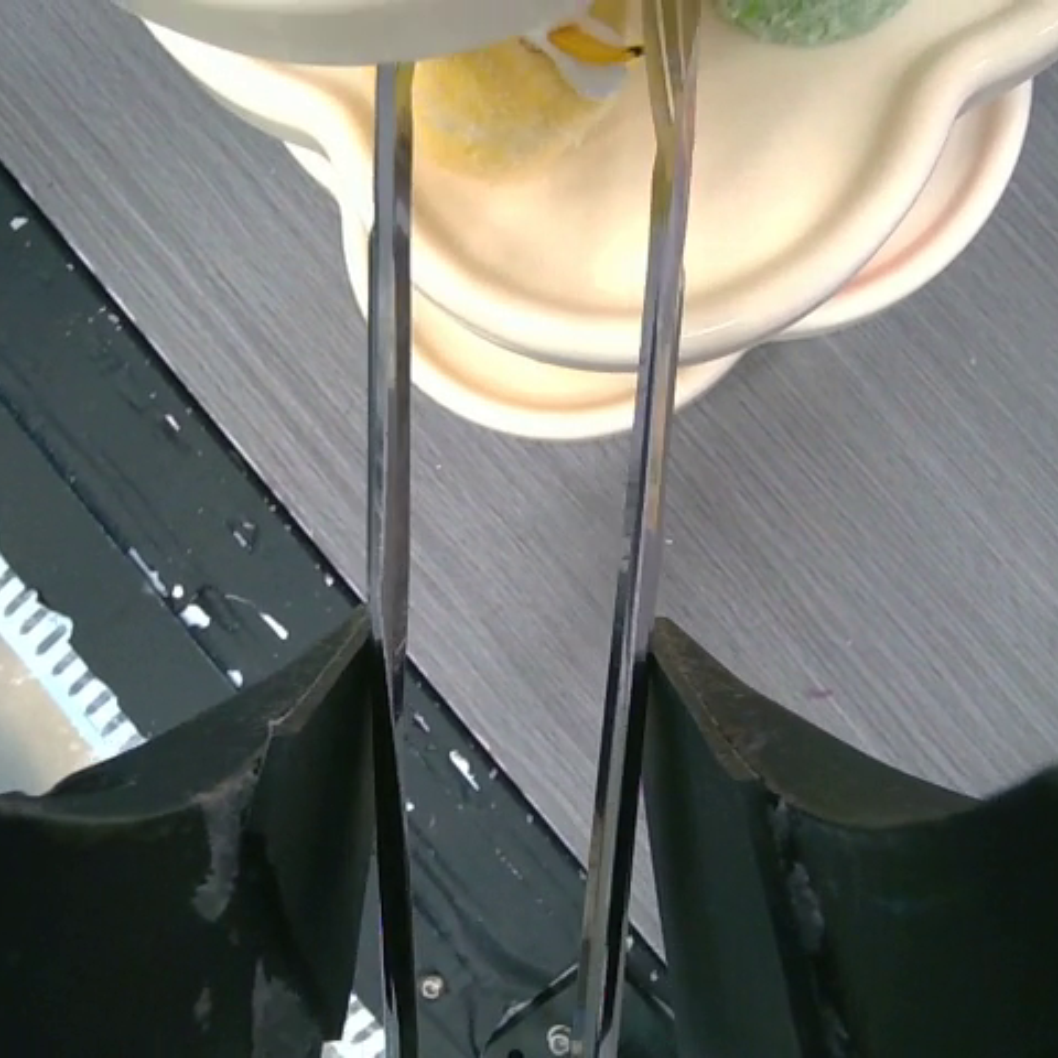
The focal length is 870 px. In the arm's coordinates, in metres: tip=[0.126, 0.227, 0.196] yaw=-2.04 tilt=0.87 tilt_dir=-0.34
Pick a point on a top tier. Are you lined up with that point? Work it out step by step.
Top tier: at (400, 38)
Spot straight below the gripper: (590, 568)
Error right in the picture ≈ -0.004 m
Error up in the picture ≈ 0.071 m
Picture right, in the arm's axes = (cos(yaw), sin(yaw)) = (cos(-2.04), sin(-2.04)) = (-0.452, -0.892)
Picture up, in the arm's axes = (-sin(yaw), cos(yaw)) = (0.892, -0.452)
Move = error right × picture right + error up × picture up = -0.004 × (-0.452, -0.892) + 0.071 × (0.892, -0.452) = (0.065, -0.029) m
Target = tip + move = (0.126, 0.227) + (0.065, -0.029) = (0.191, 0.198) m
Distance to move = √(0.065² + (-0.029)²) = 0.071 m
Lined up (within 0.02 m)? 0.071 ≥ 0.02, so no
